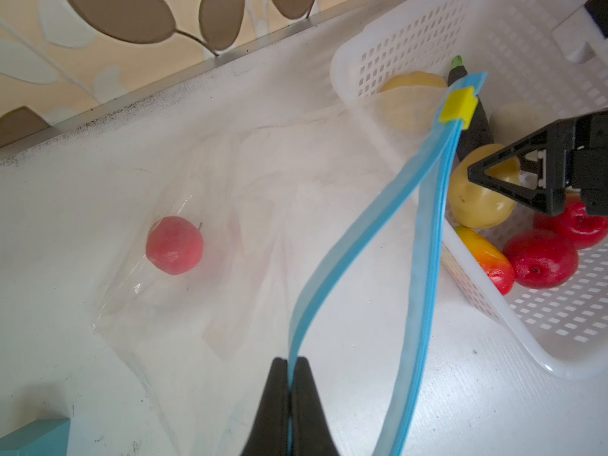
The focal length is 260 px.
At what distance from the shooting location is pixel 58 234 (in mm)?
327

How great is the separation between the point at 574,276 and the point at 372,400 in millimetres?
255

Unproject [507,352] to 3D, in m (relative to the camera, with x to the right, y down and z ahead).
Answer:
(0.238, 0.137, 0.312)

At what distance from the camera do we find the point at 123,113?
1.191ft

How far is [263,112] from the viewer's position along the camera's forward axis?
0.367 m

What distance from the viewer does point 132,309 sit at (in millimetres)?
310

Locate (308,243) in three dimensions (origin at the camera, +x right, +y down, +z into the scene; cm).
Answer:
(0.5, 1.9, 33.2)

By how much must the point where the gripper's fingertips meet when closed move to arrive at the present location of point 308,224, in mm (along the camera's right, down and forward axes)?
(10, -55, 243)

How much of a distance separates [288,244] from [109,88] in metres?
0.352

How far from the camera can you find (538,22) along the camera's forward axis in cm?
31.1

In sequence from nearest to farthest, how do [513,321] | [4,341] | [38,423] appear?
[513,321], [38,423], [4,341]

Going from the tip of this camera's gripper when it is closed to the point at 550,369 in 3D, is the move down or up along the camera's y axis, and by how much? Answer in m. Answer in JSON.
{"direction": "down", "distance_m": 0.054}

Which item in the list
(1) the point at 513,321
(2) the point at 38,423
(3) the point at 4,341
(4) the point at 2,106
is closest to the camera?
(1) the point at 513,321

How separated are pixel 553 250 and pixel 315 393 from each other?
0.322 m

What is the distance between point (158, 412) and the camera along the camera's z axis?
289mm

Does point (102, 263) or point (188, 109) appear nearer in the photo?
point (102, 263)

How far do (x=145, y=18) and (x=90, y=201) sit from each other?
238mm

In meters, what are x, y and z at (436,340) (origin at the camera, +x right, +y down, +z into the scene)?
(0.158, 0.125, 0.313)

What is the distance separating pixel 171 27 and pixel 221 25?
70 mm

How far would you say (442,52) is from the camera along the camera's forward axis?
0.352 metres

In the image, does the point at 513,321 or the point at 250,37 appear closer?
the point at 513,321

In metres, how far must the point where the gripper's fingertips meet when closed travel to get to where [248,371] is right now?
0.242

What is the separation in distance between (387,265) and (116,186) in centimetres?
38.1

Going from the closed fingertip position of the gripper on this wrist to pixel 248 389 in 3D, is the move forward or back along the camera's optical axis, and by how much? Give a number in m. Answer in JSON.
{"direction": "forward", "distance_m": 0.203}

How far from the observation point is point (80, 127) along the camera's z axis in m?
0.359

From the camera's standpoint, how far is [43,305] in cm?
30.9

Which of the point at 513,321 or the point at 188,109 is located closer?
the point at 513,321
